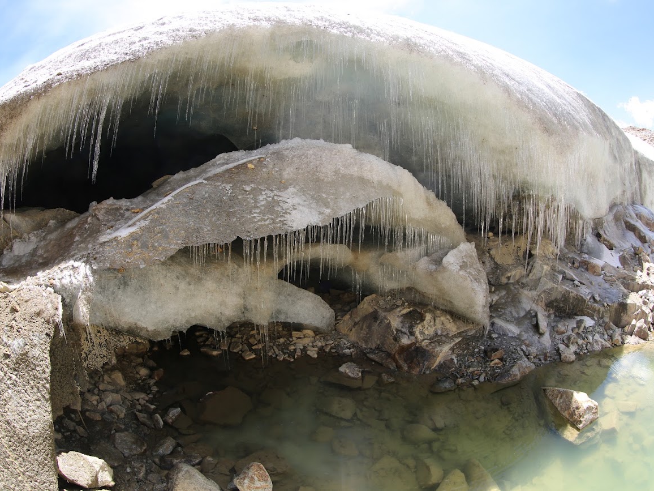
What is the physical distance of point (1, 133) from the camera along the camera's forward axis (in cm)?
374

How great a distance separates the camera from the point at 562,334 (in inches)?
208

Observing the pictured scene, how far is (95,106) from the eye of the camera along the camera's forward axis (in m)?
3.86

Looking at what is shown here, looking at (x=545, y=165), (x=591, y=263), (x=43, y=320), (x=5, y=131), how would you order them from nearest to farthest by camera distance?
(x=43, y=320), (x=5, y=131), (x=545, y=165), (x=591, y=263)

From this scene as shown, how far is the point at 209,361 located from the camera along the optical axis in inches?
186

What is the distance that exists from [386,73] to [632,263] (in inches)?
195

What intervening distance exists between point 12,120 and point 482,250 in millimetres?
4805

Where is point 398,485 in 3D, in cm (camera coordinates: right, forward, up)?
(50, 334, -169)

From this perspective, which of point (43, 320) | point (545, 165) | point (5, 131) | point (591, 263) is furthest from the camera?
point (591, 263)

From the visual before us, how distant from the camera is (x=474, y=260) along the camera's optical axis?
496 cm

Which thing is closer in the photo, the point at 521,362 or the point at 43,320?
the point at 43,320

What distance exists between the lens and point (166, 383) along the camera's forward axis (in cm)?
432

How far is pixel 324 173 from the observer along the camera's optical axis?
4071mm

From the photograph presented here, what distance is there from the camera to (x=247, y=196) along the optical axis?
3899 millimetres

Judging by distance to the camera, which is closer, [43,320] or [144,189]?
[43,320]

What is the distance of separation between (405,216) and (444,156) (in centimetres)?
77

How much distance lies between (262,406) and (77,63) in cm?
317

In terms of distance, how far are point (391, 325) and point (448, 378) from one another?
0.77 meters

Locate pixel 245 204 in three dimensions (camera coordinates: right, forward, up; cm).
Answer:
(-67, 388, 33)

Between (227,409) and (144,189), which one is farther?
(144,189)

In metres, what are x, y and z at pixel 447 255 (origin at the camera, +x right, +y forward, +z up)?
(1.23, 4.82, -0.10)

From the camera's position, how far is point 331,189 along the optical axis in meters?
4.07

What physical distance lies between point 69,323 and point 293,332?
89.8 inches
